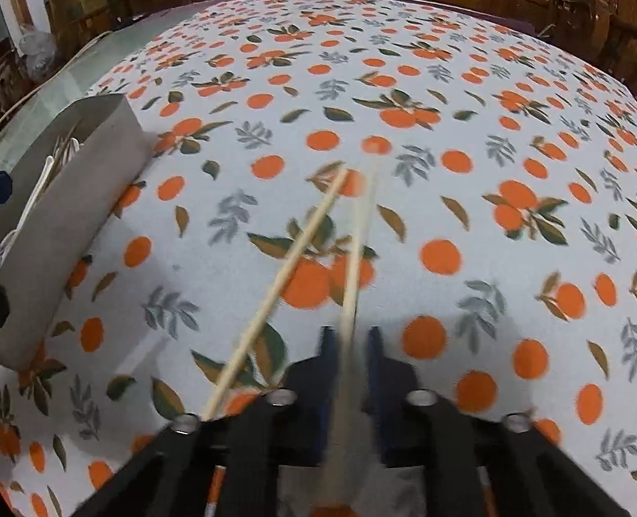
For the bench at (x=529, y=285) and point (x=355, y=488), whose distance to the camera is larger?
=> The bench at (x=529, y=285)
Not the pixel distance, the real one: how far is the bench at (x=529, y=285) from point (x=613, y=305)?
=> Approx. 65 millimeters
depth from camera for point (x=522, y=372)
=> Approx. 112 millimeters
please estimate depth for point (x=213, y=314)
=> Approx. 142 millimeters
